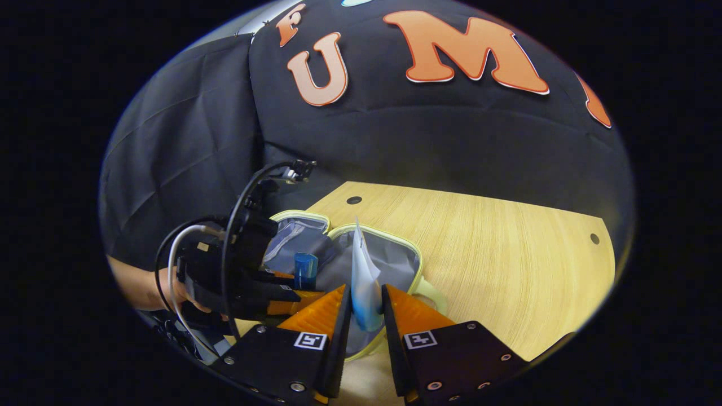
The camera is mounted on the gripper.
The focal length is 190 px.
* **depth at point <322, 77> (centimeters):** 43
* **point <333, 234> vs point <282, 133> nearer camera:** point <333, 234>
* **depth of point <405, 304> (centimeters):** 10
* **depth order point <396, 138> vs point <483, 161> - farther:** point <396, 138>
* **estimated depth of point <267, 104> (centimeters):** 62
